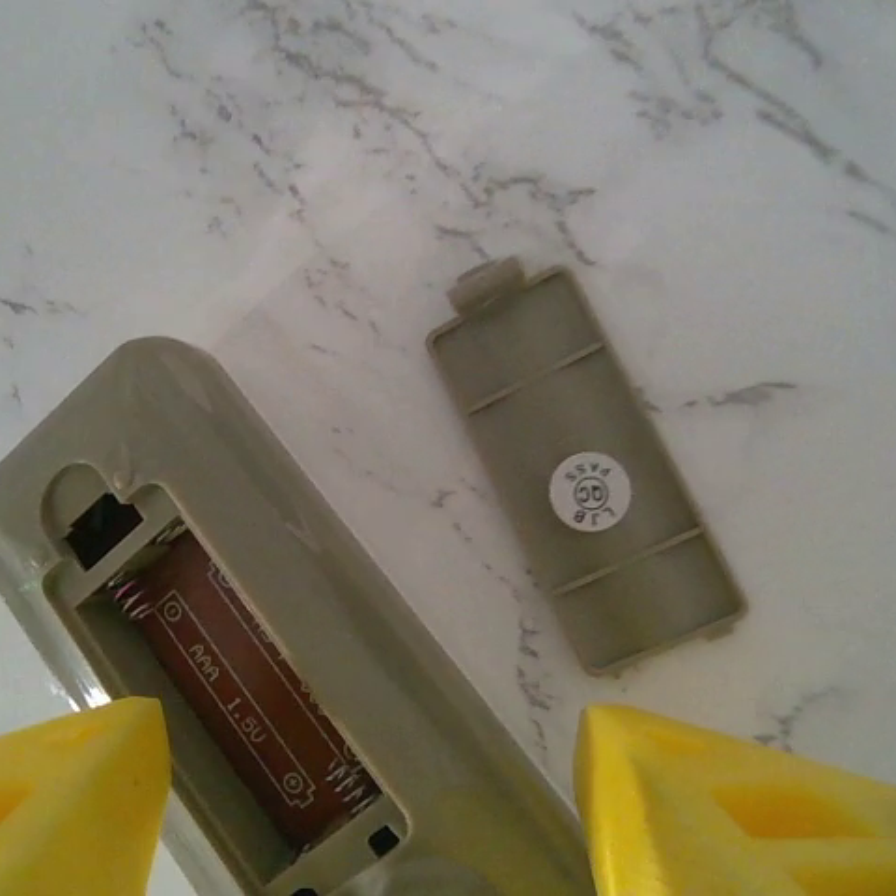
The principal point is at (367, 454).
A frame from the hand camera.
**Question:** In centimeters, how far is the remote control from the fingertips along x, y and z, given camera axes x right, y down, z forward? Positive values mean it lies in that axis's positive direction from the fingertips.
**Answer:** -1.7, -2.2, 0.3

